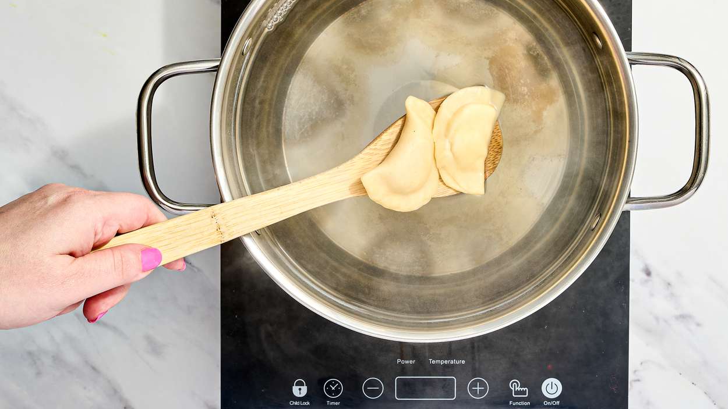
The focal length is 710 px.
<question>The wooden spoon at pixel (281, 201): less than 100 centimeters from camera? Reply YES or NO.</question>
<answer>YES</answer>
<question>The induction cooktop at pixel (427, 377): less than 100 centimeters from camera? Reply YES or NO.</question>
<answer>YES</answer>
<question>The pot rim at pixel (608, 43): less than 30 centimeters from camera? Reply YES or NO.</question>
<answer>NO</answer>
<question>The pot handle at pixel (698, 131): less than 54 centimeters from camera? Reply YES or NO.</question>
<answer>YES</answer>
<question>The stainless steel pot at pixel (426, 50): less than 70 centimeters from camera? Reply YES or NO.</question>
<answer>YES</answer>
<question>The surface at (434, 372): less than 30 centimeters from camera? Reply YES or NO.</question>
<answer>NO</answer>
